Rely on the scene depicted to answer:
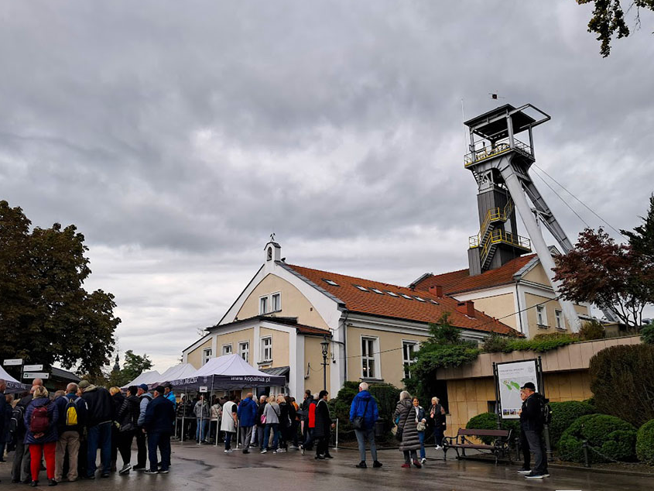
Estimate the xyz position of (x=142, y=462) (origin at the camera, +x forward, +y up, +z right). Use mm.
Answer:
(12774, -4649, -3942)

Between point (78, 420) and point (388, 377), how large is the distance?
19.1 m

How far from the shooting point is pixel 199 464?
1429 cm

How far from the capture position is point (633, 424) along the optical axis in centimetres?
1365

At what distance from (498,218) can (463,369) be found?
86.8 feet

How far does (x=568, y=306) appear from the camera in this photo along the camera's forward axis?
38.5 meters

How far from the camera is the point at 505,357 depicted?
17432mm

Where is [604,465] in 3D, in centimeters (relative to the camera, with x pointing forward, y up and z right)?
(1302, -482, 608)

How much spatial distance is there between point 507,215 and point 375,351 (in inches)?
816

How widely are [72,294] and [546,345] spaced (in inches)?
958

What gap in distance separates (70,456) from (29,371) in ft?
34.0

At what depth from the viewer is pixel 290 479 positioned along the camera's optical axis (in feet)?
36.2

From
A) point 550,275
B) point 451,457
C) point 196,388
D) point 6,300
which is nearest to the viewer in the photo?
point 451,457

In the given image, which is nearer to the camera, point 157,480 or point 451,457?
point 157,480

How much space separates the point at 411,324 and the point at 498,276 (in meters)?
12.6

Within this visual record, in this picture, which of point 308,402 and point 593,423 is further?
point 308,402

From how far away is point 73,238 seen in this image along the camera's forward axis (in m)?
32.9

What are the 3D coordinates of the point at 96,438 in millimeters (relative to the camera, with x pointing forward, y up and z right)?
(11326, -3666, -4376)

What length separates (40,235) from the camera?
31.7m

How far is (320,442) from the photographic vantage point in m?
15.7

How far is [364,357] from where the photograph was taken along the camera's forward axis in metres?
27.5

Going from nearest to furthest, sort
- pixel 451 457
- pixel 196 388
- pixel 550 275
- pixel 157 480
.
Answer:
pixel 157 480 → pixel 451 457 → pixel 196 388 → pixel 550 275

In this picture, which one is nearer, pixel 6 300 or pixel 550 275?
pixel 6 300
